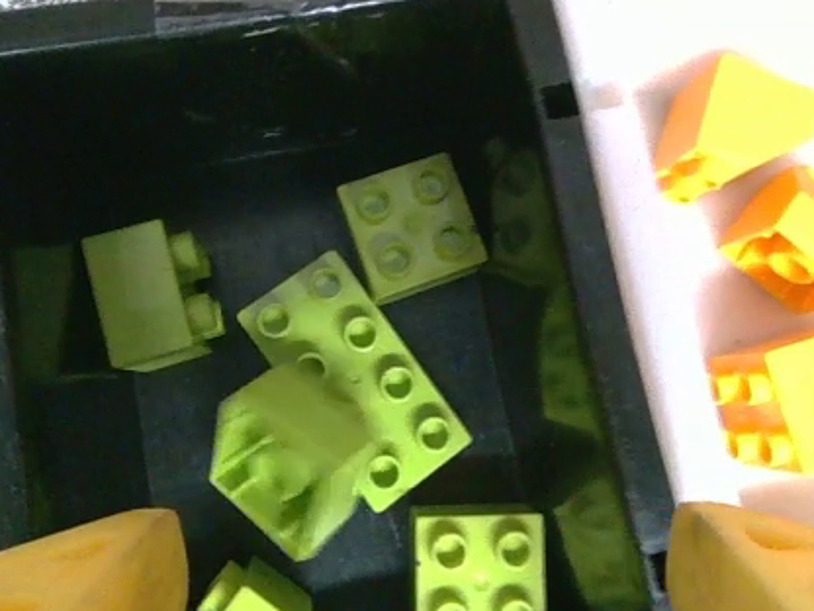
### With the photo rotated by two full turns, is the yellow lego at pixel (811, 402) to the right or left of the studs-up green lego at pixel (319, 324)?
Right

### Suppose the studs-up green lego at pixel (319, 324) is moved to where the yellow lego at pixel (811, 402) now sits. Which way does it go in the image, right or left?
Right

